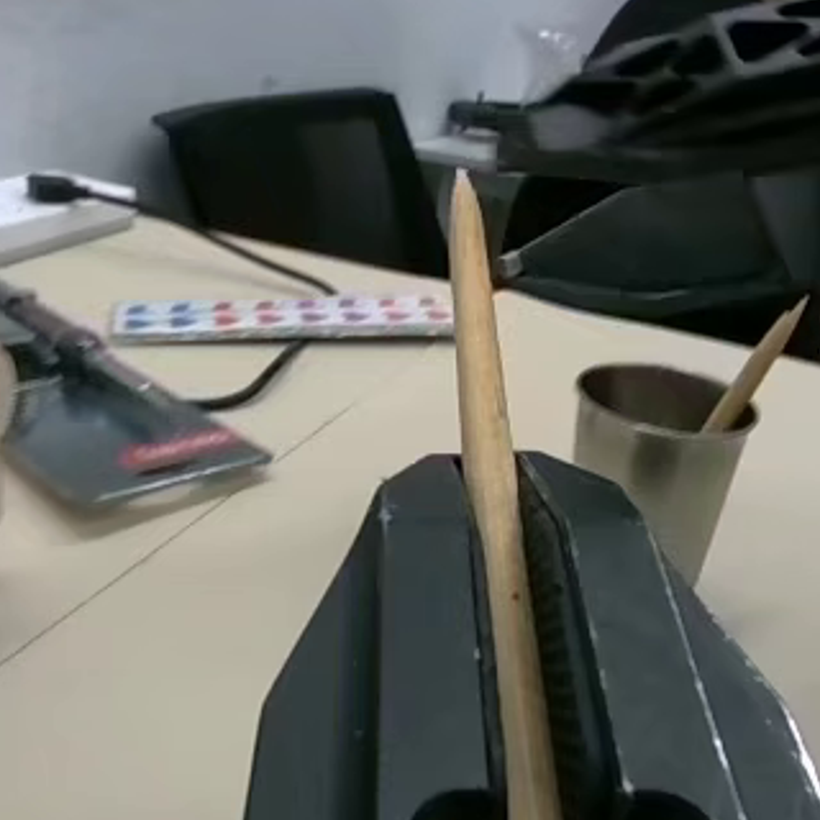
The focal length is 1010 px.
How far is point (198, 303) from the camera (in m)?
0.656
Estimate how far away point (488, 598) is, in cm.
7.2
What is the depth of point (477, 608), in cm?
7.0
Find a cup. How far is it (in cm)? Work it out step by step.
Location: (662, 467)
Endpoints: (575, 434), (729, 491)
Size in pixels = √((729 − 575)² + (491 − 434)²) = 164 px
True size ≈ 6.1 cm
Distance = focal length × true size ÷ size in pixels = 1010 × 6.1 ÷ 164 = 37.6 cm
